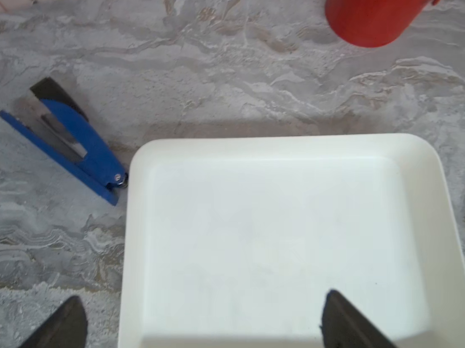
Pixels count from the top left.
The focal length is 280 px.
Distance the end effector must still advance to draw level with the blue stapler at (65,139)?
19.4 cm
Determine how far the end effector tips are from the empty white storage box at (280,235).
18.4 cm
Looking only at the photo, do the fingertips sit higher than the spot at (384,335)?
yes
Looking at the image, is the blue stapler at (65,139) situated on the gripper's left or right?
left
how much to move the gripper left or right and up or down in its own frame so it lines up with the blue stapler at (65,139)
14.0 cm left and 3.7 cm down
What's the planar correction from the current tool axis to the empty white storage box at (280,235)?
7.1 cm right and 10.2 cm down
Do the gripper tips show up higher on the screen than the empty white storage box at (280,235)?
no
